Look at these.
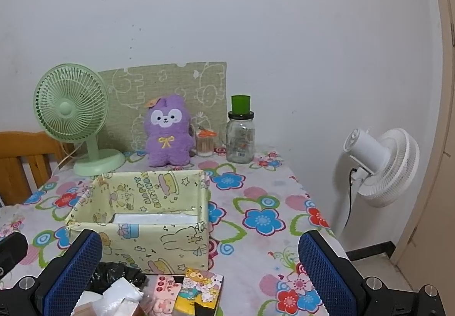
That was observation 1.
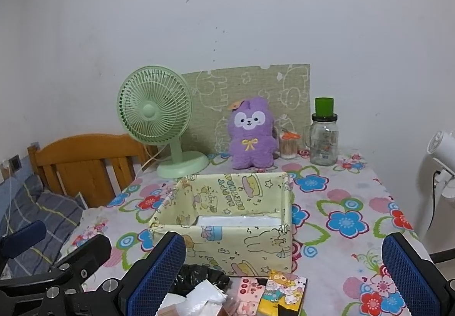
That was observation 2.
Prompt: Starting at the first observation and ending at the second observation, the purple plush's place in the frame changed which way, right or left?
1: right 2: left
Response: 1

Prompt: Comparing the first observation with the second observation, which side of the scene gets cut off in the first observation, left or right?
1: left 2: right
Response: 1

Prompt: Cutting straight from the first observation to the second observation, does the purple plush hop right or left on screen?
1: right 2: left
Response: 1

